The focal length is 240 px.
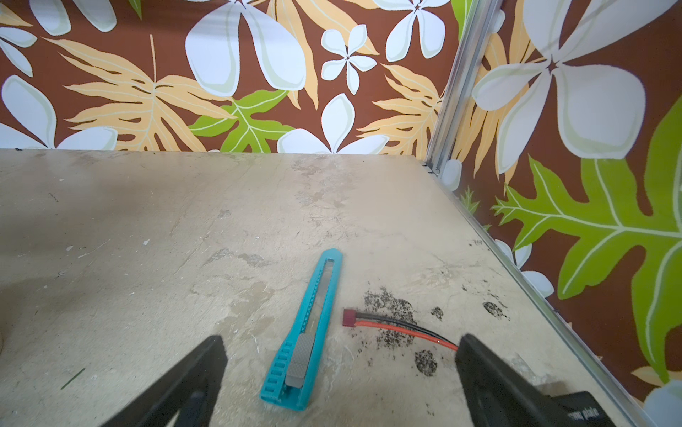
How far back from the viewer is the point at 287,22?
1.220ft

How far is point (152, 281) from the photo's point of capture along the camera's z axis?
0.762 feet

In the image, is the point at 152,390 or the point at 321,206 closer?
the point at 152,390

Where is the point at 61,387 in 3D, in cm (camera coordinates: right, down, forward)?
(-19.2, 11.2, 16.5)

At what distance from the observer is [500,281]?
266mm

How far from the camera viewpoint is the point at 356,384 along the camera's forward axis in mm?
180

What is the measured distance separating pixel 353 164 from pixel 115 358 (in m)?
0.386

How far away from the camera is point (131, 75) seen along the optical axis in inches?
15.04

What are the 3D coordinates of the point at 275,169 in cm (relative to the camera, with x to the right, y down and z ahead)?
(-11.1, -7.1, 41.6)

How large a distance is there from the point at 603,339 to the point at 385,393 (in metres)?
0.256

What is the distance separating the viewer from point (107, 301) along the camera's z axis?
0.701 feet

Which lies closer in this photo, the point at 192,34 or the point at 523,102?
the point at 523,102

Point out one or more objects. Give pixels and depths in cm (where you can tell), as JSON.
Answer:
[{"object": "teal utility knife", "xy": [310, 325], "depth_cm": 20.6}, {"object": "red-black wire", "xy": [390, 326]}]

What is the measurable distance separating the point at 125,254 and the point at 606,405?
448 mm

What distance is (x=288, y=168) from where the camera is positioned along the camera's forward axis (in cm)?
42.3

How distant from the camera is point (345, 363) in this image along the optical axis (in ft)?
0.624

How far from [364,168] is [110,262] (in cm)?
36.7

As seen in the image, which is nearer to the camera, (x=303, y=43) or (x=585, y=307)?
(x=585, y=307)
